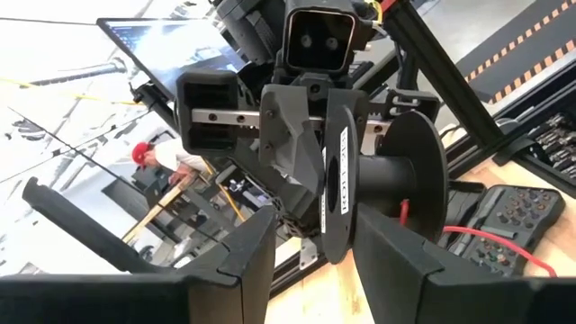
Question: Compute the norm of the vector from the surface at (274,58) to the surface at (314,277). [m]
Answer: 0.496

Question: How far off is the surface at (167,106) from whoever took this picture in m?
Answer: 0.986

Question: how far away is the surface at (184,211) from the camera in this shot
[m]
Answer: 3.312

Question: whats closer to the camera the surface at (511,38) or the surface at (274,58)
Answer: surface at (274,58)

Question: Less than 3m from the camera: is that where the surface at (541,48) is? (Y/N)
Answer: Y

